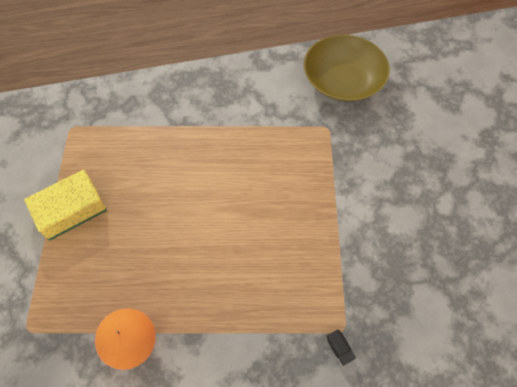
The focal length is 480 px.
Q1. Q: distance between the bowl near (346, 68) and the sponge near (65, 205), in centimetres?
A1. Going straight from the bowl near (346, 68) to the sponge near (65, 205) covers 52 centimetres.

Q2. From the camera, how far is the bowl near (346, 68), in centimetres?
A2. The bowl near (346, 68) sits 86 centimetres from the camera.

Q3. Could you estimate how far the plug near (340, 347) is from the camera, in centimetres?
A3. The range from the camera to the plug near (340, 347) is 62 centimetres.

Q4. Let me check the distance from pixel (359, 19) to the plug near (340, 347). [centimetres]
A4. The segment joining pixel (359, 19) and the plug near (340, 347) has a length of 167 centimetres.

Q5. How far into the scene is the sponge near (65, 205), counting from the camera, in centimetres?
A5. The sponge near (65, 205) appears at a camera distance of 69 centimetres.

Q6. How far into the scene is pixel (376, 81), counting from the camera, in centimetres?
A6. The distance from the camera to pixel (376, 81) is 83 centimetres.

